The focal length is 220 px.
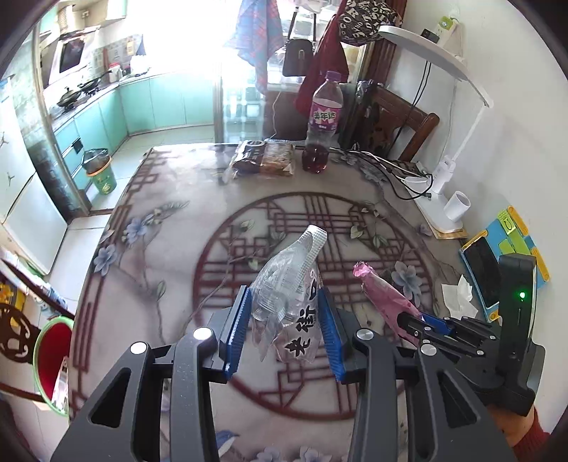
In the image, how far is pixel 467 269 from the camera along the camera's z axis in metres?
0.389

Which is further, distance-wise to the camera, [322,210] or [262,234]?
[322,210]

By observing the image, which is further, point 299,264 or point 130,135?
point 130,135

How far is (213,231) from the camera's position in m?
0.374

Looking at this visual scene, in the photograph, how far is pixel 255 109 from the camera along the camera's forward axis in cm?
94.9

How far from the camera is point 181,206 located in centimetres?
40.1

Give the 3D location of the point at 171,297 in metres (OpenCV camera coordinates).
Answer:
(-0.170, 0.087, 0.290)

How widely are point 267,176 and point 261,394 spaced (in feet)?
1.405

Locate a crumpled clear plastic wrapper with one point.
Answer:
[288, 284]

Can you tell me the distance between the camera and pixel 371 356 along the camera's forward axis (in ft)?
0.211

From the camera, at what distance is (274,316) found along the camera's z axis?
97mm

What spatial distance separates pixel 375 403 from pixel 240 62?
1.095 meters

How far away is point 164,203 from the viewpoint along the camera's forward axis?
1.320 feet

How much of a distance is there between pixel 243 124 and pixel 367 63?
70.5 cm

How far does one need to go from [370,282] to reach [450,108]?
65.8 centimetres

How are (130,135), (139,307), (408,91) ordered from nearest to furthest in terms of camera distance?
(139,307), (408,91), (130,135)

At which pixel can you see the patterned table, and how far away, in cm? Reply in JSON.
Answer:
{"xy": [160, 256], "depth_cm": 32.8}

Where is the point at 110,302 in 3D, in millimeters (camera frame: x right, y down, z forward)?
(-284, 103, 261)

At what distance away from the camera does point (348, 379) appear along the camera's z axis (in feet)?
0.209
